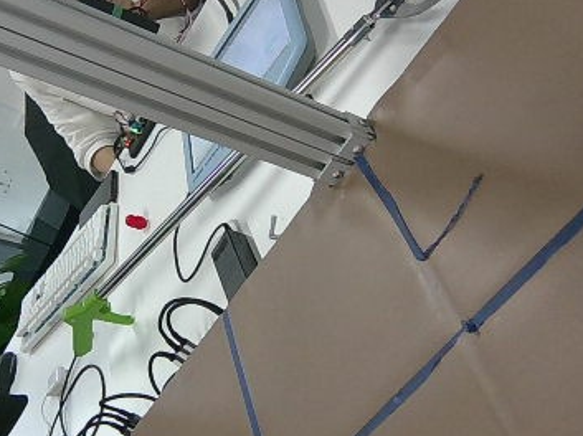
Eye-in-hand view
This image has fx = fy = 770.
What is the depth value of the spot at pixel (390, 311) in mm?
Around 626 millimetres.

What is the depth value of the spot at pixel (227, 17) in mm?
Around 1215 millimetres.

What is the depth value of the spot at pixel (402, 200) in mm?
Around 649 millimetres.

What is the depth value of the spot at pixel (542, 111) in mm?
Around 556 millimetres.

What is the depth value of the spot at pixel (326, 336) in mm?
Around 684 millimetres.

